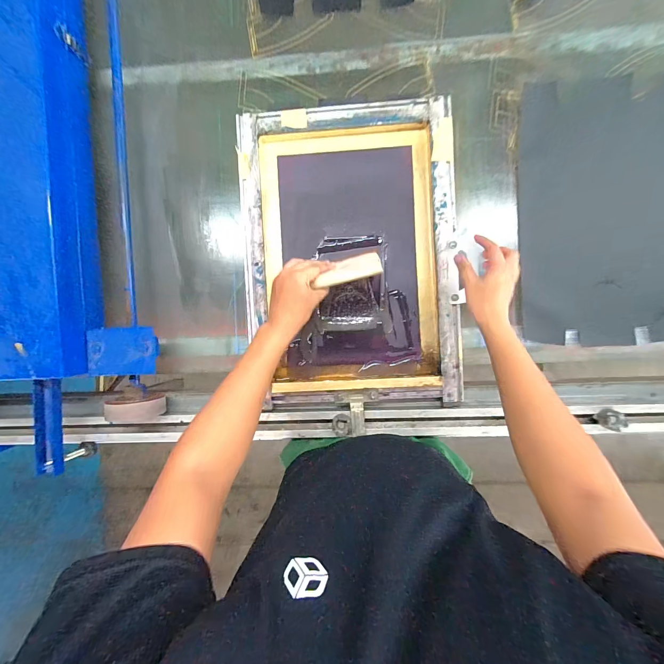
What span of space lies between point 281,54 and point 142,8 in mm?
254

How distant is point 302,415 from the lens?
0.630 meters

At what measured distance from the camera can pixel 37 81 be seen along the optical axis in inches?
21.60

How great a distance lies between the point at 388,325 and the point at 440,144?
0.340 meters

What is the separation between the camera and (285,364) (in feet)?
2.080

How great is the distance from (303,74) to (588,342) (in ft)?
2.564

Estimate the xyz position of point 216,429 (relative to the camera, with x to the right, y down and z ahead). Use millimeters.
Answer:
(-139, 116, 387)

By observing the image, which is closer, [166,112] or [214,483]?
[214,483]

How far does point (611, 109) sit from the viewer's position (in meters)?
0.586

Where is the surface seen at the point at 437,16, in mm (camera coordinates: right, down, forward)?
(191, -574, 588)

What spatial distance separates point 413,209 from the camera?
617 millimetres

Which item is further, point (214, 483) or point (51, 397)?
point (51, 397)

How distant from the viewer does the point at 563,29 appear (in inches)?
23.13

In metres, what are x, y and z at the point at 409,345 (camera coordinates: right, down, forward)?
(0.149, 0.025, 0.625)

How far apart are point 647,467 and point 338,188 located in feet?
5.384

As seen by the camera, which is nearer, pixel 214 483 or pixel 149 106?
pixel 214 483

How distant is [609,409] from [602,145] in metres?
0.484

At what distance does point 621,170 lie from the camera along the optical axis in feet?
1.940

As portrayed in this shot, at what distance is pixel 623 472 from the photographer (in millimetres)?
1252

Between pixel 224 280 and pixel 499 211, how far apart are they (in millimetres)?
542

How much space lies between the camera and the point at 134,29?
58.4 centimetres
